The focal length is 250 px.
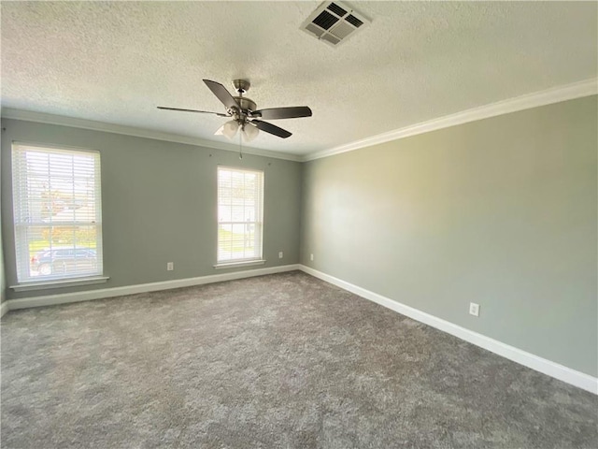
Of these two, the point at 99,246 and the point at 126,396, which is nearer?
the point at 126,396

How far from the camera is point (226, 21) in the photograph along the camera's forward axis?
140 cm

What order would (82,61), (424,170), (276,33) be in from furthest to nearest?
(424,170) > (82,61) > (276,33)

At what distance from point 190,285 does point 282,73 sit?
11.3 feet

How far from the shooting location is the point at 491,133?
2414 mm

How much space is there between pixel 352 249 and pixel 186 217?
2.73 meters

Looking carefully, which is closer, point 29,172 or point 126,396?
point 126,396

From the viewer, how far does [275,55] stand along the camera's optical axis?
1.71 meters

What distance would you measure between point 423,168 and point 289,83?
6.21 ft

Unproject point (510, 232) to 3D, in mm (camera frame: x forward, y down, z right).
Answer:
(2311, 75, 1991)

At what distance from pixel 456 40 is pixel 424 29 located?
0.83 feet

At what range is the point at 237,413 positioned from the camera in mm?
1603

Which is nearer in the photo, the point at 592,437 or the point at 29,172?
the point at 592,437

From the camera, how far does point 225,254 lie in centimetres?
443

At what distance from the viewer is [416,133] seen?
119 inches

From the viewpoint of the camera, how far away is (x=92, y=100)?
2521 mm

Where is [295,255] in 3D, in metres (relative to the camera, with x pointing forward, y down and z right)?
(5.19, 0.66, -0.07)

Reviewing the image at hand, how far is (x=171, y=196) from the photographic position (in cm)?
381

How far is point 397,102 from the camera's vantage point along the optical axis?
7.84 feet

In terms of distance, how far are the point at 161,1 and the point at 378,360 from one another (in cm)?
292

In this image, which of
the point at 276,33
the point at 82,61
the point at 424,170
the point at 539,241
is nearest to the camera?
the point at 276,33

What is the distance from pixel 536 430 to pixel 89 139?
17.0 ft

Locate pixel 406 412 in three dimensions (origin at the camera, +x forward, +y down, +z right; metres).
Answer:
(1.66, 1.26, 0.73)
